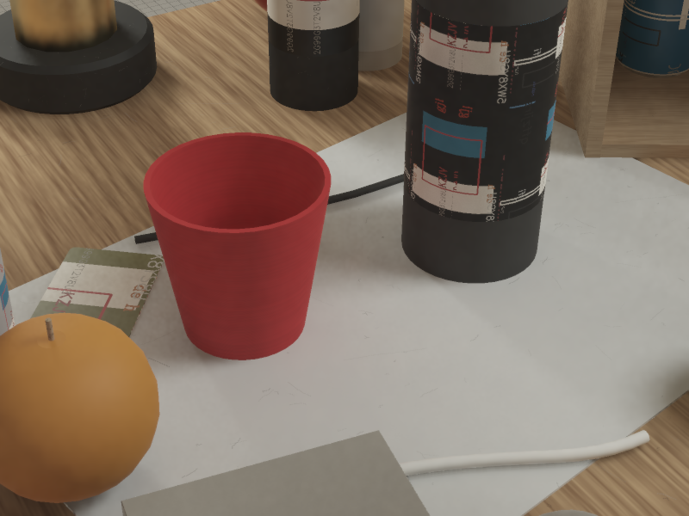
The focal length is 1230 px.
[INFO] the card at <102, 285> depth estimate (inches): 26
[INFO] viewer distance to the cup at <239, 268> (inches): 22
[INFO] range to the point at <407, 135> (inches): 25
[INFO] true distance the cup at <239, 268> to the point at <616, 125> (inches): 13
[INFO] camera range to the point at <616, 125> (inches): 31
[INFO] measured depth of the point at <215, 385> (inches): 23
